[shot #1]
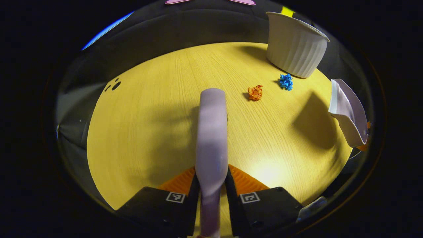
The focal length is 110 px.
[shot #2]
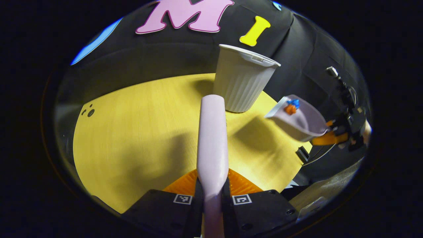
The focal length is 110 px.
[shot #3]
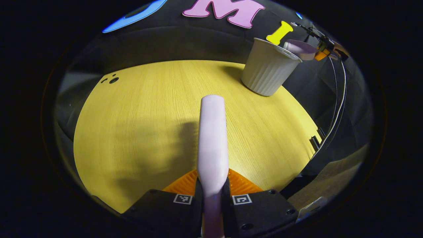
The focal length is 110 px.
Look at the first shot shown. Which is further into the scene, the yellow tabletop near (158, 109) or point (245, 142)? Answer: yellow tabletop near (158, 109)
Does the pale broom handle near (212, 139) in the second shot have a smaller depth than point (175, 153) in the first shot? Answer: Yes.
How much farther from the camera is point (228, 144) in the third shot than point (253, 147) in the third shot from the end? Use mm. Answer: 92
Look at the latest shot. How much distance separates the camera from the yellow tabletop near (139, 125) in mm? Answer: 216
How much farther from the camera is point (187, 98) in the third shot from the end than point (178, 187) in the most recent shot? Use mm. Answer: 110
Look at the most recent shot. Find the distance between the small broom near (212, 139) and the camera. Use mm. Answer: 123
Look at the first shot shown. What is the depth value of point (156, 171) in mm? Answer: 140
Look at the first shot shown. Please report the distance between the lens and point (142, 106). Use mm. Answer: 204
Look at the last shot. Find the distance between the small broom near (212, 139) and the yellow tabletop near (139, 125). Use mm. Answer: 201
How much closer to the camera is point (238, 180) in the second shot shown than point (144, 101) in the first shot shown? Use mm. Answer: 113
